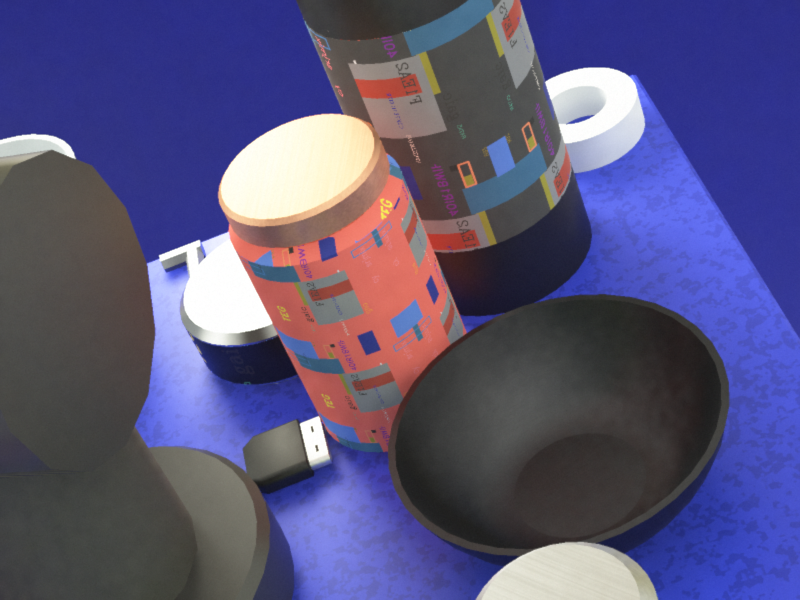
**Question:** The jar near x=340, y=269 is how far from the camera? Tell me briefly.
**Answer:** Estimated at 604 millimetres.

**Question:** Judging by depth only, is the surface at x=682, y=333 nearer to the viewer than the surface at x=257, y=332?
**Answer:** Yes

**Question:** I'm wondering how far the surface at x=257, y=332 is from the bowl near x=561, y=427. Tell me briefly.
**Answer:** 150 millimetres

